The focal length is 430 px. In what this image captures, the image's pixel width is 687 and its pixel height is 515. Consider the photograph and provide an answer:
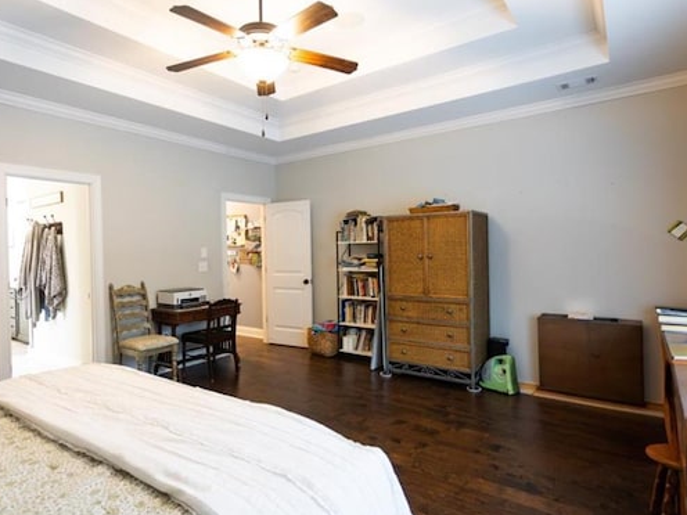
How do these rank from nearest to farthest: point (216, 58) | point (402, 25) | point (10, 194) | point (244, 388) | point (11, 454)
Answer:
point (11, 454)
point (216, 58)
point (402, 25)
point (244, 388)
point (10, 194)

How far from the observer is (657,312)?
3.51 m

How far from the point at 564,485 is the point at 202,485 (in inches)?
90.3

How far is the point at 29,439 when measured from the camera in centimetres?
139

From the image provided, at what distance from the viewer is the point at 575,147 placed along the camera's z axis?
414cm

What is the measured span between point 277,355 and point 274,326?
0.62 metres

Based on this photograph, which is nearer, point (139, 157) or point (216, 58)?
point (216, 58)

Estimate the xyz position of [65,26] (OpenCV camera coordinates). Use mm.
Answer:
(-1889, -1566, 2798)

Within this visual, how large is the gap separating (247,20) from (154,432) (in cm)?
304

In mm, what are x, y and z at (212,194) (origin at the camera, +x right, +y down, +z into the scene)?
(-1616, -773, 5178)

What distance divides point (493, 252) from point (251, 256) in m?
3.76

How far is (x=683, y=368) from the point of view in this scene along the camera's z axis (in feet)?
6.40

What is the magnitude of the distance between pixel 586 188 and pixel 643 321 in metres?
1.25

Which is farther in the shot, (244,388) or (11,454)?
(244,388)

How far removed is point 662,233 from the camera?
383cm

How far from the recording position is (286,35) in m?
2.28

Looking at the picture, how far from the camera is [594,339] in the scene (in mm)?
3838

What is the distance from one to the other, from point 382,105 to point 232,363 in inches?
135

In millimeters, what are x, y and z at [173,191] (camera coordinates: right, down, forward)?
(-1922, -742, 4727)

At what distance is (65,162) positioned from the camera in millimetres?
3787

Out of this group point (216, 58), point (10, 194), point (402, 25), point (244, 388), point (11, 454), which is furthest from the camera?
point (10, 194)

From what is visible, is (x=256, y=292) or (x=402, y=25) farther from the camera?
(x=256, y=292)

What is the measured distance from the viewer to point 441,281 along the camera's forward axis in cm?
427
